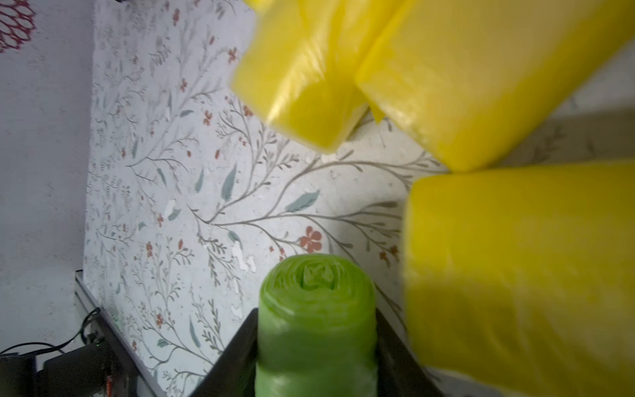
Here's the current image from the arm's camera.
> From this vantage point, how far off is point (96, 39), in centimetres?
45.9
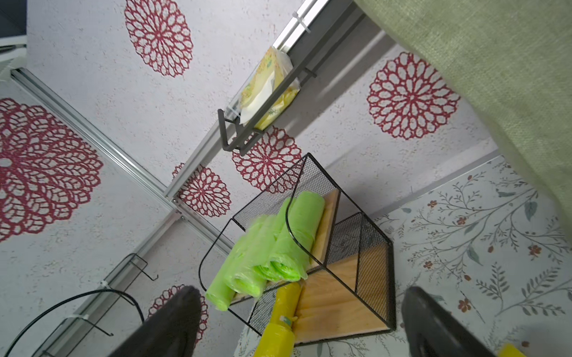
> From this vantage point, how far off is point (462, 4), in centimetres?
16.1
